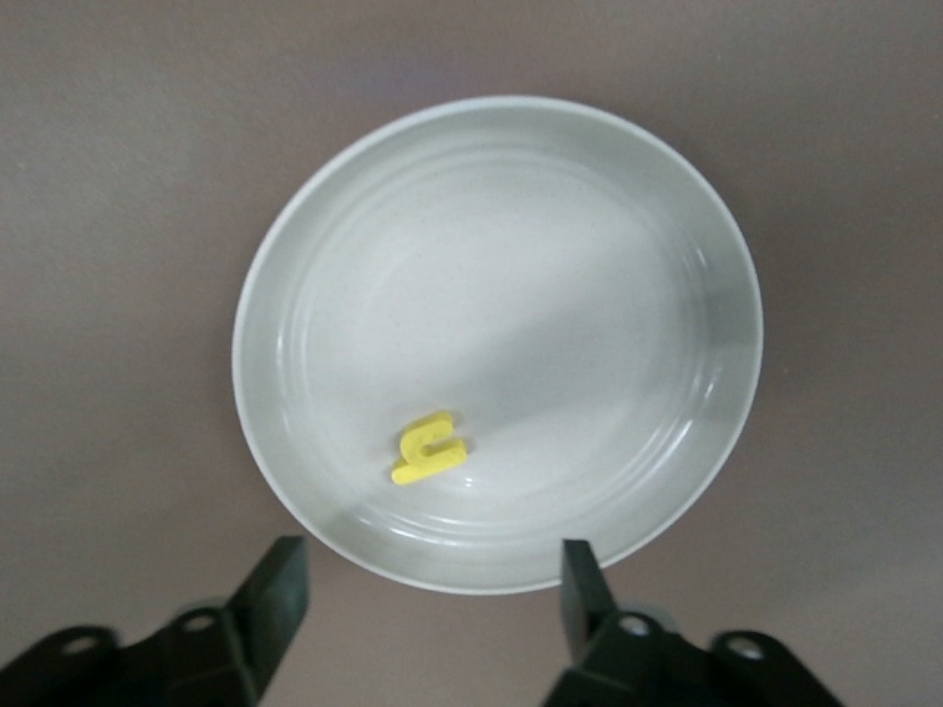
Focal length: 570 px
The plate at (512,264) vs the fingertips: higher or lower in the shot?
higher

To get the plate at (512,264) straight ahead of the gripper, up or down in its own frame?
up

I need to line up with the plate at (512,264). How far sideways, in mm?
25 mm right

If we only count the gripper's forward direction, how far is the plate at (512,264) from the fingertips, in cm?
6.4 cm

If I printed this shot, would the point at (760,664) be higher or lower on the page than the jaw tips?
lower

